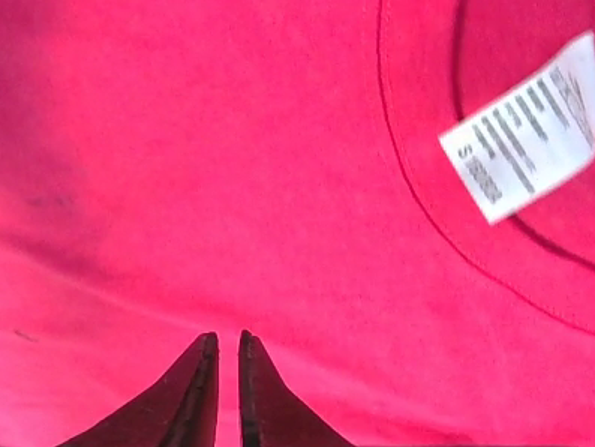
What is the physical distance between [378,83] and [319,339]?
0.114 meters

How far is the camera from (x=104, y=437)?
79 millimetres

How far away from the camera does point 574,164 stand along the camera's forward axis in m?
0.143

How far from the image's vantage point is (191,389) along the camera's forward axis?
112 millimetres

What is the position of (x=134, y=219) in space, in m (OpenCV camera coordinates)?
(-0.071, -0.002, 0.252)

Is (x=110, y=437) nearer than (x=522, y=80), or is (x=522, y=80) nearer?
(x=110, y=437)

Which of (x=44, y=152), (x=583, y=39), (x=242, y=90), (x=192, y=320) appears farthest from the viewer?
(x=192, y=320)

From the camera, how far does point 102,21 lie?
20.1 centimetres

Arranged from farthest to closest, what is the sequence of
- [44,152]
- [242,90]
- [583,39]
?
1. [44,152]
2. [242,90]
3. [583,39]

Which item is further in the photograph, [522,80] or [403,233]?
[403,233]

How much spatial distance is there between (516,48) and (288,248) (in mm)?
104

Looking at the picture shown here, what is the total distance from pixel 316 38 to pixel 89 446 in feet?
0.430

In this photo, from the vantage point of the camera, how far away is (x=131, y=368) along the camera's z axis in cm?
32.7

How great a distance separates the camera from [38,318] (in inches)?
13.51

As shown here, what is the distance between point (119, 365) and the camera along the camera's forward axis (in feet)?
1.087

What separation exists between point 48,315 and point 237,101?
0.211 meters

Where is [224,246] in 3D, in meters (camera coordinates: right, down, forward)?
(-0.030, 0.010, 0.237)

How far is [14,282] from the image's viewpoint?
0.332 metres

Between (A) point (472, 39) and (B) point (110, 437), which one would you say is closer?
(B) point (110, 437)

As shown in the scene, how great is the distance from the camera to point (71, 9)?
204 millimetres

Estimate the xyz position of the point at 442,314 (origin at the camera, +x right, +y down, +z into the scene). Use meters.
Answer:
(0.050, 0.032, 0.207)

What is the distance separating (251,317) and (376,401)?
0.064 meters
